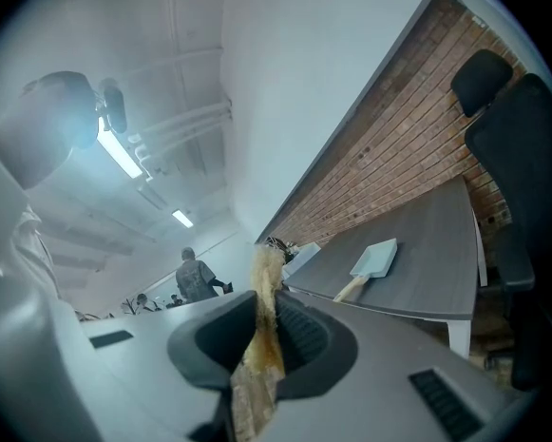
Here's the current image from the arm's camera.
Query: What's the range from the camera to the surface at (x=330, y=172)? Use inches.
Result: I'd say 47 inches.
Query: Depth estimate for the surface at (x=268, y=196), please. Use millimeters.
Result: Looks like 2082 millimeters.
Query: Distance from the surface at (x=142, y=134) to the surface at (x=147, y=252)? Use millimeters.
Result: Roughly 4365 millimeters.
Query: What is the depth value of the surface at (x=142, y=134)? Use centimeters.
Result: The depth is 106 centimeters.
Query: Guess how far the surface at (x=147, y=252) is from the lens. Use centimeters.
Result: Roughly 370 centimeters from the viewpoint.
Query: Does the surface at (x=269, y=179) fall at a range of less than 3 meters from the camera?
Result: Yes
